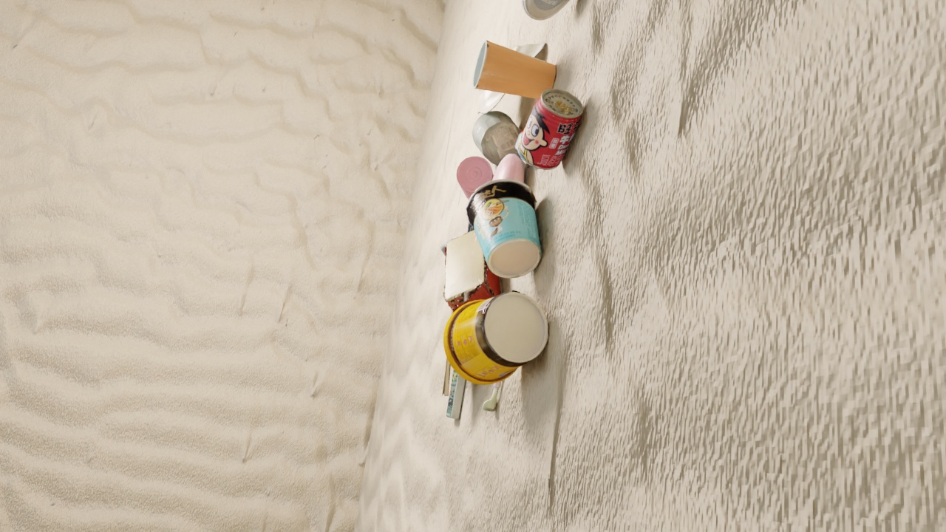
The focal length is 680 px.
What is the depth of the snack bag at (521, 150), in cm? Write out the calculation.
Edges: (521, 131), (527, 165)
Real size ≈ 5.8 cm
Apparent size = √((527 - 521)² + (165 - 131)²) = 35 px
Depth = focal length × real size / apparent size = 680 × 5.8 / 35 = 112.7 cm
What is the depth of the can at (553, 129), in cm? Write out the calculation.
Edges: (567, 91), (530, 166)
Real size ≈ 11.4 cm
Apparent size = √((567 - 530)² + (166 - 91)²) = 84 px
Depth = focal length × real size / apparent size = 680 × 11.4 / 84 = 92.3 cm
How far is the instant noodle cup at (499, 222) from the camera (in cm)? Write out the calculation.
Edges: (504, 179), (504, 278)
Real size ≈ 14.5 cm
Apparent size = 278 - 179 = 99 px
Depth = focal length × real size / apparent size = 680 × 14.5 / 99 = 99.6 cm
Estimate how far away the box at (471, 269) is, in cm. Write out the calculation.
Edges: (454, 238), (488, 298)
Real size ≈ 12.0 cm
Apparent size = √((488 - 454)² + (298 - 238)²) = 69 px
Depth = focal length × real size / apparent size = 680 × 12.0 / 69 = 118.3 cm
